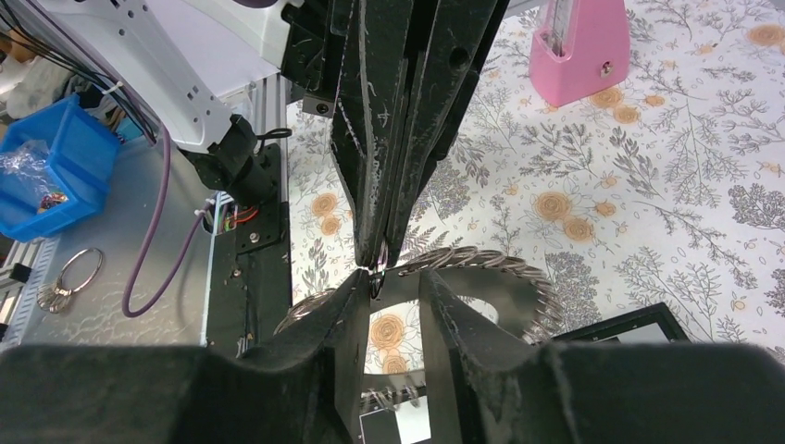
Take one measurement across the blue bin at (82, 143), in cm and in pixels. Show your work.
Physical size ≈ 24.8 cm
Edges: (59, 101), (59, 231)
Size in the image = 231 - 101 = 130 px
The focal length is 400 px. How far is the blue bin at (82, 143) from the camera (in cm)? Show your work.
Depth = focal length * physical size / size in the image = 400 * 24.8 / 130 = 76.3 cm
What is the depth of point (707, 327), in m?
0.35
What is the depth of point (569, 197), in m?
0.46
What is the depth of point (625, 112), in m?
0.50
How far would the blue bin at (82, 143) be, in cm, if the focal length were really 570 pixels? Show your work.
Depth = focal length * physical size / size in the image = 570 * 24.8 / 130 = 108.7 cm
